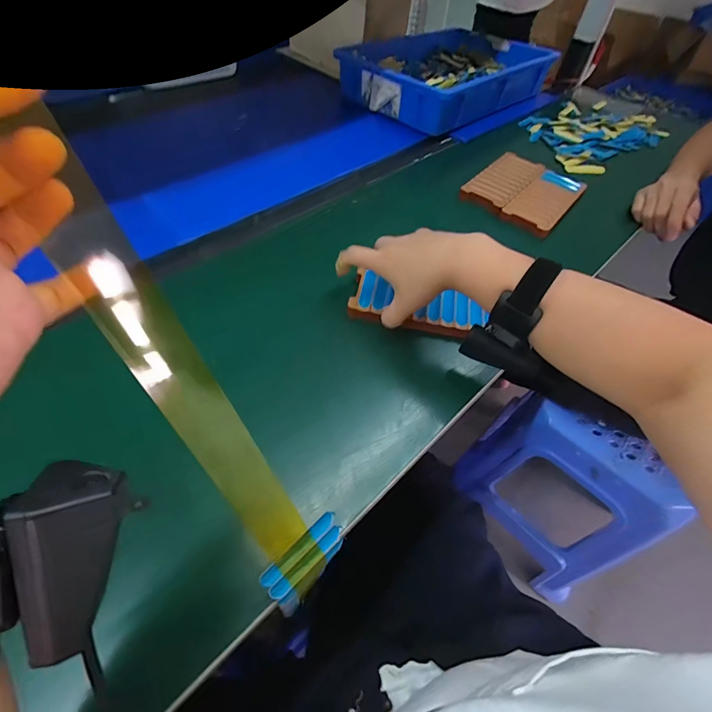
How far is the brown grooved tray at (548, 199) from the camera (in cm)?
56.9
